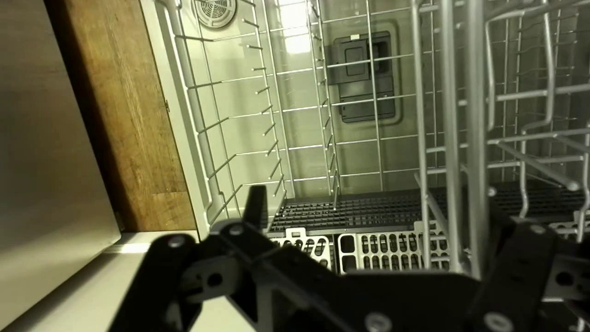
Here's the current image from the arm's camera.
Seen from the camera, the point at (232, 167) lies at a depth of 0.659 m.
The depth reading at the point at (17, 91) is 0.646 m.
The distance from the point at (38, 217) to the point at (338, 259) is 0.602 m.
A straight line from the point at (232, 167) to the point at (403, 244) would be 0.359 m long.
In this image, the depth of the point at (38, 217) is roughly 0.665 m.
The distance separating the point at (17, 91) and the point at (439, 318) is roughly 0.821 m.
